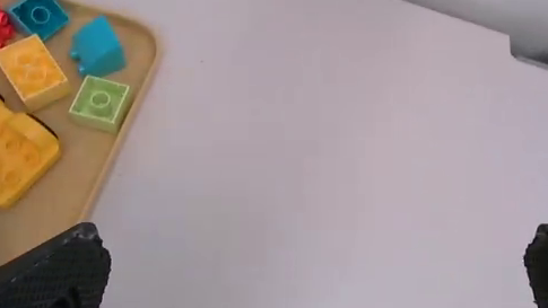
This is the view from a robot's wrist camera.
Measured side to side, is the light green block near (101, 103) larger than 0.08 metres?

no

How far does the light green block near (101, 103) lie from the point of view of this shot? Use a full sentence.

The camera sees the light green block near (101, 103) at a depth of 0.324 metres.

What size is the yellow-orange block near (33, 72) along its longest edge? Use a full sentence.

Judging from the image, the yellow-orange block near (33, 72) is about 0.052 metres long.

